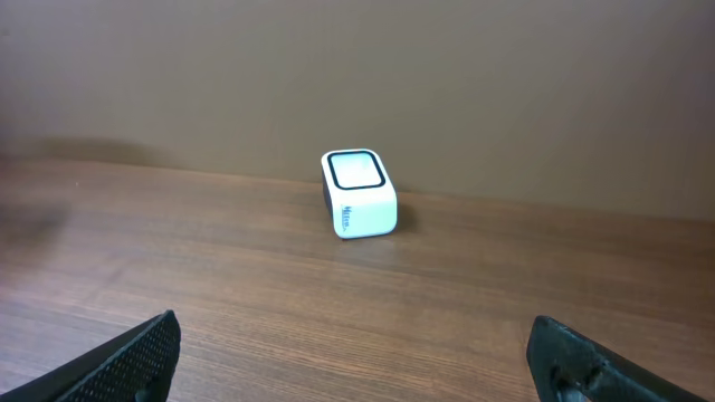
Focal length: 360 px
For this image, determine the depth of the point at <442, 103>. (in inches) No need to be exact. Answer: It's 22 in away.
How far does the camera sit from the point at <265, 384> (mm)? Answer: It's roughly 291 mm from the lens.
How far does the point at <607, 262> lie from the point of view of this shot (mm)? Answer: The depth is 447 mm.
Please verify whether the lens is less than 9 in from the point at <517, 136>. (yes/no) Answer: no
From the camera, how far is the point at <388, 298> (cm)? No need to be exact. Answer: The depth is 39 cm.
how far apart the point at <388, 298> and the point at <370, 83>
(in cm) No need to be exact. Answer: They're about 34 cm apart.
